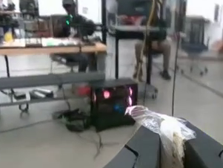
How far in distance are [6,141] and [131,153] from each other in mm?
2563

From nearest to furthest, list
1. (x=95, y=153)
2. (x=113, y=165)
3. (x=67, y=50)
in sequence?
(x=113, y=165), (x=95, y=153), (x=67, y=50)

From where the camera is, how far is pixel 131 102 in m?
2.573

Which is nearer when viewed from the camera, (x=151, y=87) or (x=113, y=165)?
(x=113, y=165)

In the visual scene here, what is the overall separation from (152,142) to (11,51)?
96.03 inches

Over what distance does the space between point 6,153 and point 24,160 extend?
214 mm

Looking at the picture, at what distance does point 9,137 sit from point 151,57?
6.896ft

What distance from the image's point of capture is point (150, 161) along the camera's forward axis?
66 mm

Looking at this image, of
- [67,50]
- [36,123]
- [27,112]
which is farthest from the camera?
[27,112]

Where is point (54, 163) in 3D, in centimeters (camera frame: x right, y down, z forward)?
(-45.8, 64.8, 204.8)

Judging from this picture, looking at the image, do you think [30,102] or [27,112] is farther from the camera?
[27,112]

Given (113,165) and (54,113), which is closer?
(113,165)

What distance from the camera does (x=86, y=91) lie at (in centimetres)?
281.1

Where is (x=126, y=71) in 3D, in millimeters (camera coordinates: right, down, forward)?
(240, -199, 3708)

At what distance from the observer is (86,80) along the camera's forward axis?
2.601 meters

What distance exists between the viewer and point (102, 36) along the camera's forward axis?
10.093ft

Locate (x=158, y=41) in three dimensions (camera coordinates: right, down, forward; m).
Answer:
(0.694, -0.607, 3.429)

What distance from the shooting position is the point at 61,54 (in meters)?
2.742

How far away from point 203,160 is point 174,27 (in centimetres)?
554.4

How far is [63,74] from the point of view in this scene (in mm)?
2581

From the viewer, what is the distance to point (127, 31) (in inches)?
123.20

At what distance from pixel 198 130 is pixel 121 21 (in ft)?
10.764

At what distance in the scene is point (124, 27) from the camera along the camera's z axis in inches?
123.01
